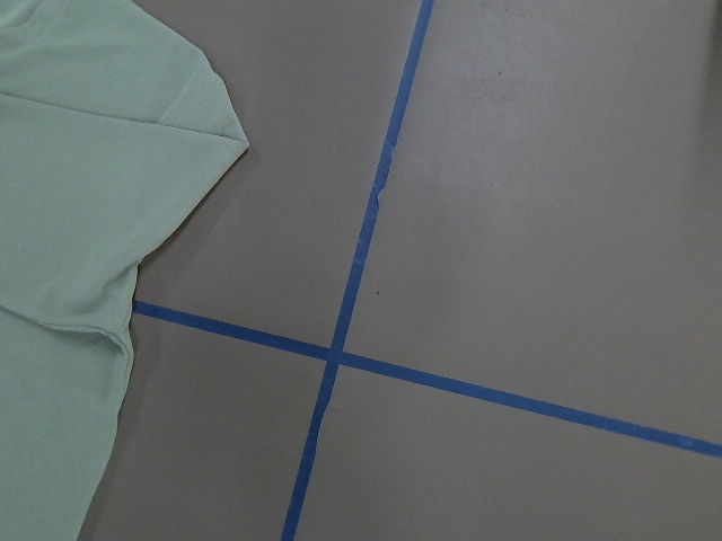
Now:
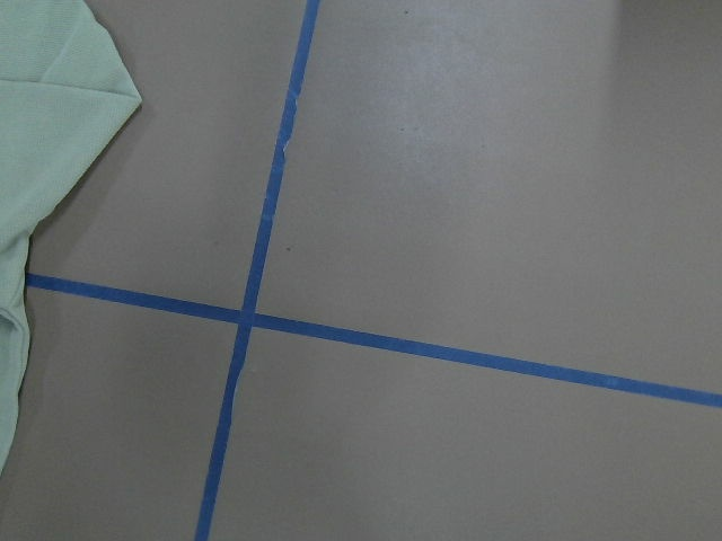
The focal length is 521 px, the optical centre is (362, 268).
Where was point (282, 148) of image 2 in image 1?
[376, 196]
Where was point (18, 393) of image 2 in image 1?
[118, 413]
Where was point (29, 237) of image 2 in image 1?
[138, 266]
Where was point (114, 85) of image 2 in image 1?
[224, 129]
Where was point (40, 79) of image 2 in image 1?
[156, 120]
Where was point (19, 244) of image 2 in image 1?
[130, 273]
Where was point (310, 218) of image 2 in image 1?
[400, 264]
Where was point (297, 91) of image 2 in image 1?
[392, 143]
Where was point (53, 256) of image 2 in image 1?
[159, 285]
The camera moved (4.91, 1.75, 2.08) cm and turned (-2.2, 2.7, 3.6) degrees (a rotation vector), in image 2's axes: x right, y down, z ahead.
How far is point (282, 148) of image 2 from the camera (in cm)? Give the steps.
Match in image 1: (376, 196)
Lens distortion: small
Corrected for the turn = (376, 196) rotated by (2.2, -2.7, -3.6) degrees = (346, 176)
Parallax in x = 346 - 282 = 64 px
Pixels from centre = 346 - 362 = -16 px
Depth = (focal length * move right - pixels from centre * move ahead) / parallax = (521 * 4.91 - (-16) * 2.08) / 64 = (2558.11 - (-33.28)) / 64 = 2591.39 / 64 = 40.5 cm
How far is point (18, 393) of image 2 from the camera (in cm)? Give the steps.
Match in image 1: (118, 413)
Lens distortion: small
Corrected for the turn = (118, 413) rotated by (2.2, -2.7, -3.6) degrees = (99, 411)
Parallax in x = 99 - 18 = 81 px
Pixels from centre = 99 - 362 = -263 px
Depth = (focal length * move right - pixels from centre * move ahead) / parallax = (521 * 4.91 - (-263) * 2.08) / 81 = (2558.11 - (-547.04)) / 81 = 3105.15 / 81 = 38.3 cm
